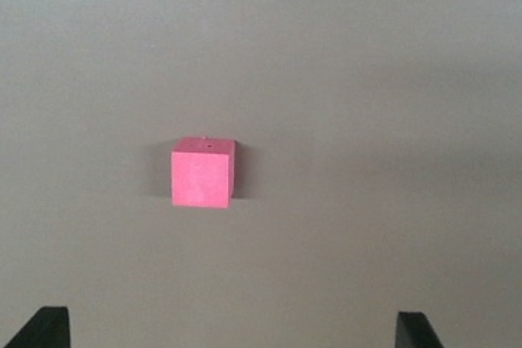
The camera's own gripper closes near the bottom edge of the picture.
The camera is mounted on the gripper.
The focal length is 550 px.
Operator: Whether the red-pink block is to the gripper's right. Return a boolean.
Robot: false
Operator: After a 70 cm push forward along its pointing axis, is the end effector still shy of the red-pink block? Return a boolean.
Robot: false
